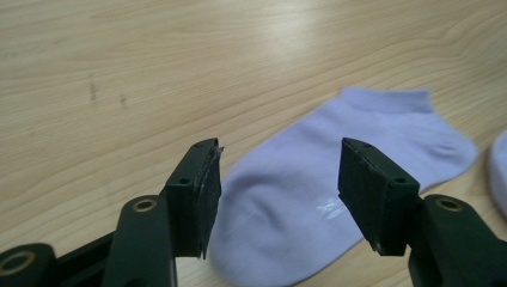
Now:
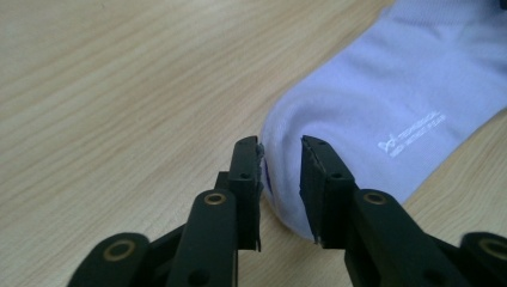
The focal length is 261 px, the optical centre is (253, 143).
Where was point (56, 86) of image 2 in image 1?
[312, 95]
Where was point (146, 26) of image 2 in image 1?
[370, 65]
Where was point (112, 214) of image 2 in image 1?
hidden
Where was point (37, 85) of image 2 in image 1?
[299, 92]
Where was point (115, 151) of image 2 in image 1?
hidden
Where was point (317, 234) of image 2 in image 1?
on the gripper
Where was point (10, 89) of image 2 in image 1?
[281, 91]
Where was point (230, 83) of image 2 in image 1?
[444, 117]
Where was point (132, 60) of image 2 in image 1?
[364, 87]
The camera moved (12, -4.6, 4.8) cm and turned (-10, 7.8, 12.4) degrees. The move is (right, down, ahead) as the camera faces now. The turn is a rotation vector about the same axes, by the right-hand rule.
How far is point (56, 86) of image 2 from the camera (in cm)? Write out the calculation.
Match in image 1: (312, 95)
Lens distortion: small
With the camera's turn undone = (312, 95) rotated by (10, -7.8, -12.4) degrees = (261, 39)
Parallax in x = 261 - 56 = 205 px
Pixels from centre = 261 - 253 = 8 px
Depth = (focal length · move right - pixels from centre · move ahead) / parallax = (261 · 12 - 8 · 4.8) / 205 = (3132 - 38.4) / 205 = 3093.6 / 205 = 15.1 cm
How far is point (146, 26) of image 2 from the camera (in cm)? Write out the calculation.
Match in image 1: (370, 65)
Lens distortion: small
With the camera's turn undone = (370, 65) rotated by (10, -7.8, -12.4) degrees = (312, -3)
Parallax in x = 312 - 146 = 166 px
Pixels from centre = 312 - 253 = 59 px
Depth = (focal length · move right - pixels from centre · move ahead) / parallax = (261 · 12 - 59 · 4.8) / 166 = (3132 - 283.2) / 166 = 2848.8 / 166 = 17.2 cm
